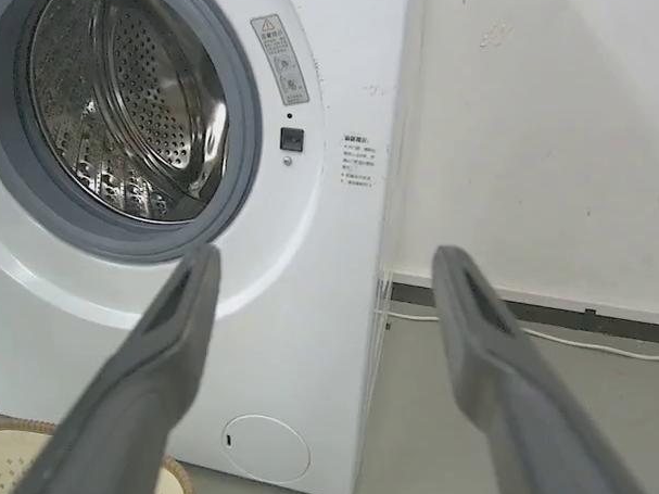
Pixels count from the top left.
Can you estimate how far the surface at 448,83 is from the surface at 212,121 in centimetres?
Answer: 42.0
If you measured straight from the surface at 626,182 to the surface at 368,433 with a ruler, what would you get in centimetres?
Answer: 62.7
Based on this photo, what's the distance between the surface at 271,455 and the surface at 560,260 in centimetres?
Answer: 67.5
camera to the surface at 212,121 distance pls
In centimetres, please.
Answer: 89.6
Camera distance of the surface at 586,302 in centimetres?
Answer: 106.2
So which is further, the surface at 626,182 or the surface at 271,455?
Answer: surface at 626,182
